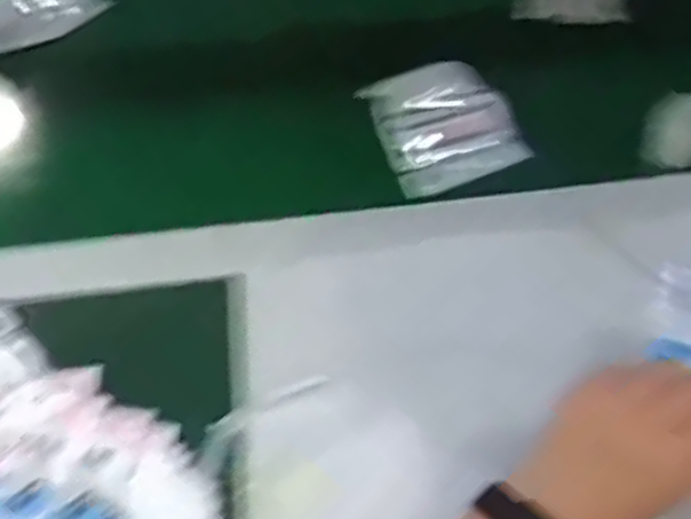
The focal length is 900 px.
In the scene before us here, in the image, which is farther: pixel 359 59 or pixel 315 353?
pixel 359 59

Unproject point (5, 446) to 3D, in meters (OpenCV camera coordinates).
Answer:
(-0.223, 0.123, 0.608)

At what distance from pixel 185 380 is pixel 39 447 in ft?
0.554

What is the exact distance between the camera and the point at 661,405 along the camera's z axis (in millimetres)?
473

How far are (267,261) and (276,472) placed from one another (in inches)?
6.09

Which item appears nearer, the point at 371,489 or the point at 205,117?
the point at 371,489

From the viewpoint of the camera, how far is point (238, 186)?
3.474 feet

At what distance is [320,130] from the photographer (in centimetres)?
97.2

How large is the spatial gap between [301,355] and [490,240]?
0.172 metres

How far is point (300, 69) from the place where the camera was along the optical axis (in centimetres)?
93.7

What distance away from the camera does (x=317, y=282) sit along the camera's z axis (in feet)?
2.117

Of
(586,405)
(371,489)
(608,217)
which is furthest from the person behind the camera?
(608,217)

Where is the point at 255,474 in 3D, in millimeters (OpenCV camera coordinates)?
(-58, 139, 589)

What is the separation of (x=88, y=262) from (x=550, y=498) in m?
0.420

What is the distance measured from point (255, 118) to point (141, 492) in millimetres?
517

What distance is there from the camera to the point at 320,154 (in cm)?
99.0

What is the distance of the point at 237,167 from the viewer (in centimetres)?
104.5

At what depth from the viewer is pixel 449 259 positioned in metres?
0.667

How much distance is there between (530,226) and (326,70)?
1.107 feet

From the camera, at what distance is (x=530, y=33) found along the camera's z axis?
2.745ft

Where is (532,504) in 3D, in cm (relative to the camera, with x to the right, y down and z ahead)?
(9.6, 12.6, 45.8)

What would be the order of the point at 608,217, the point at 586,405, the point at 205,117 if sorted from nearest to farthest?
the point at 586,405, the point at 608,217, the point at 205,117
